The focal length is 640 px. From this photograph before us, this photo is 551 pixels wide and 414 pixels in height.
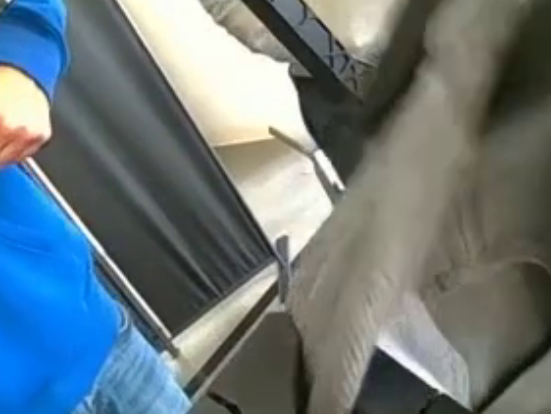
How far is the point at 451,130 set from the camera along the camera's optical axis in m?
0.101

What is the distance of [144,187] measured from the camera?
2220 mm

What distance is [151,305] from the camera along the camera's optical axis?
7.631 feet

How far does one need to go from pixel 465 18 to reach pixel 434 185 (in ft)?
0.106

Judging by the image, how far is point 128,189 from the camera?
2198 mm

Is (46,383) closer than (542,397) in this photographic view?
No

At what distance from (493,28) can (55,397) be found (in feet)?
2.285

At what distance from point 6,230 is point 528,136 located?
25.57 inches

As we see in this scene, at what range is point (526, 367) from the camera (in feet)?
0.499

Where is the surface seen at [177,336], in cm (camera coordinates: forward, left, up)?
(240.6, 37.8, -49.7)

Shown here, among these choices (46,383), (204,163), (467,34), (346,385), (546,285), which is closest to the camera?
(346,385)

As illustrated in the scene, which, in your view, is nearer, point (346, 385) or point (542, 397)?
point (346, 385)

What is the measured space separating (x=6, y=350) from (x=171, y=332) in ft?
5.761

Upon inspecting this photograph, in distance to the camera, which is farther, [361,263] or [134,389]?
[134,389]

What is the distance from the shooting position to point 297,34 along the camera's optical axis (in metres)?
0.681

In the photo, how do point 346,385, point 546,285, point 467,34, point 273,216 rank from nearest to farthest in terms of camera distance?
point 346,385 < point 467,34 < point 546,285 < point 273,216

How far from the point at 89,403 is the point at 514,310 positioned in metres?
0.742

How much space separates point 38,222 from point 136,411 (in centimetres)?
28.6

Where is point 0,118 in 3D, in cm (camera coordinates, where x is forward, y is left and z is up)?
(58.4, 25.7, 8.2)

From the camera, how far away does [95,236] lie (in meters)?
2.175

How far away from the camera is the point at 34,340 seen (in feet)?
2.235

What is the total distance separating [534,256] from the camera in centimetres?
14.6

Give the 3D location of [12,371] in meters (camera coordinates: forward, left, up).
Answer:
(0.665, 0.284, -0.178)
